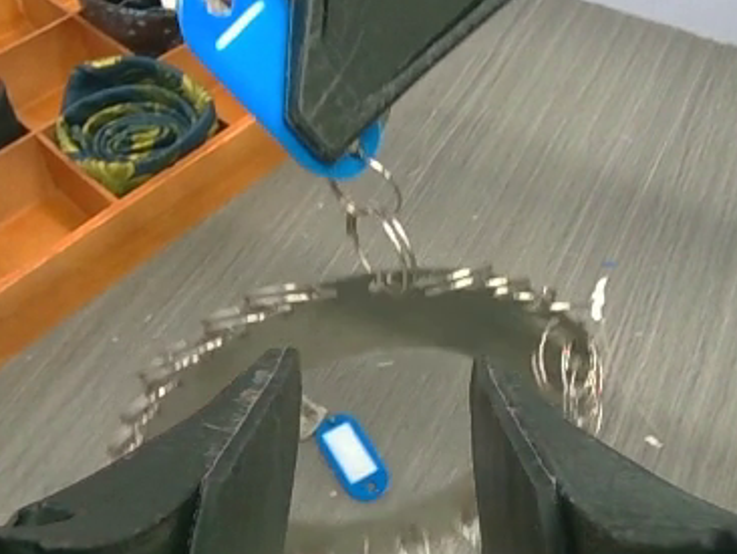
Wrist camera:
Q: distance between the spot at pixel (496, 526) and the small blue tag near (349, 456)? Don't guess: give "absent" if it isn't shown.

28.6 cm

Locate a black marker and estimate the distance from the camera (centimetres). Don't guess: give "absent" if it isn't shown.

absent

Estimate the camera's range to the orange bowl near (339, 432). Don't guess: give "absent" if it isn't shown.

absent

